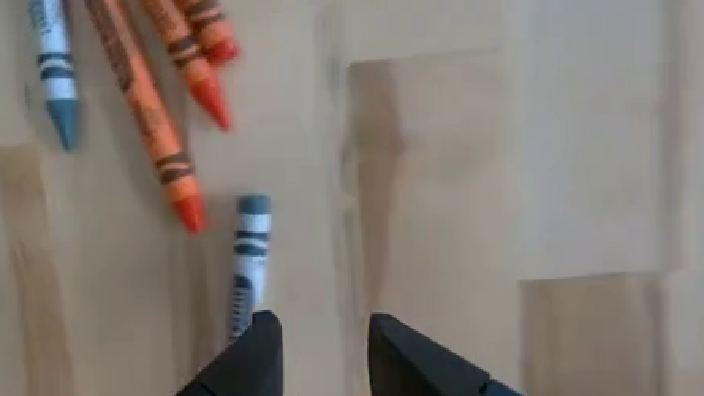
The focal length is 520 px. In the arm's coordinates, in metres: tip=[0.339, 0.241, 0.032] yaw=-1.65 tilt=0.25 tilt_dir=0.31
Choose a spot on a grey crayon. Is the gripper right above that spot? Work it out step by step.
Grey crayon: pixel (247, 263)
Going straight down, the gripper lands at: (334, 295)
Gap right in the image ~ -0.024 m
Gap up in the image ~ 0.010 m
Image right, in the arm's axes = (cos(yaw), sin(yaw)) = (cos(-1.65), sin(-1.65)) = (-0.079, -0.997)
Image up, in the arm's axes = (-sin(yaw), cos(yaw)) = (0.997, -0.079)
Move = gap right * image right + gap up * image up = -0.024 * (-0.079, -0.997) + 0.010 * (0.997, -0.079) = (0.012, 0.023) m
New position = tip + move = (0.339, 0.241) + (0.012, 0.023) = (0.351, 0.264) m
Distance to move = sqrt(0.012**2 + 0.023**2) = 0.026 m
Lined up (within 0.02 m)? 0.026 >= 0.02, so no
